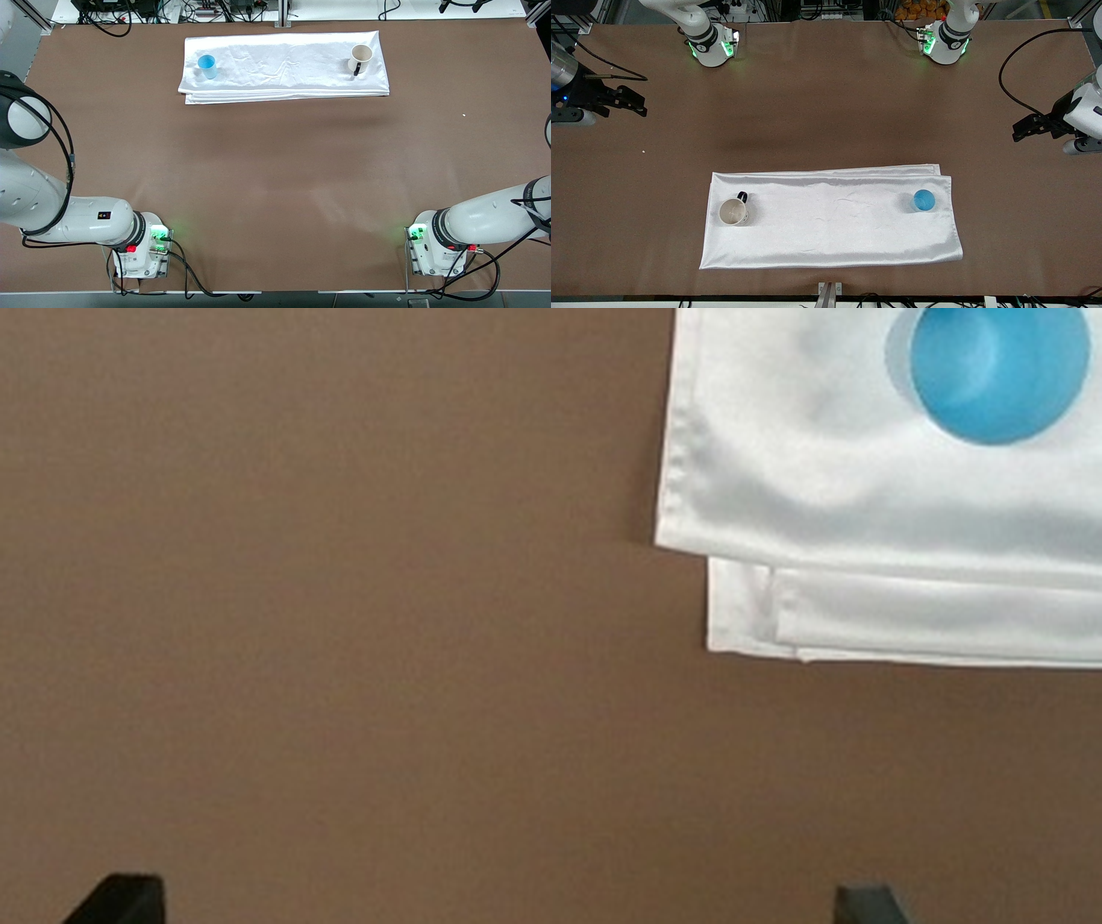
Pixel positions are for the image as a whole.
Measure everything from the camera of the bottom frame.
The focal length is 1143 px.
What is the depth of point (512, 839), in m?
0.593
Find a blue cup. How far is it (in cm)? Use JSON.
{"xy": [1000, 349], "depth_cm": 46.6}
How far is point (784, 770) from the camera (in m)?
0.583
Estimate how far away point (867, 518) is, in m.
0.556
